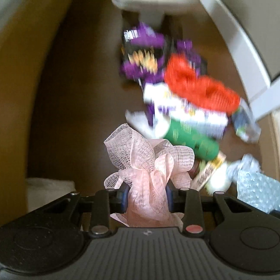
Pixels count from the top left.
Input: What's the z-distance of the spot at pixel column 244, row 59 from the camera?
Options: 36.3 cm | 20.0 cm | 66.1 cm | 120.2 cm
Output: 36.3 cm
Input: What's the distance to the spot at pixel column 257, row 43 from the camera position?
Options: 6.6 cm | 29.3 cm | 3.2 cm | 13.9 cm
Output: 29.3 cm
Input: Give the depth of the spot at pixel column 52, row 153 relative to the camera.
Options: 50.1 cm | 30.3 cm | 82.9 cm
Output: 30.3 cm
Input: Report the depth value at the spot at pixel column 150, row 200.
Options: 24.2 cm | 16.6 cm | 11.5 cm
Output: 11.5 cm
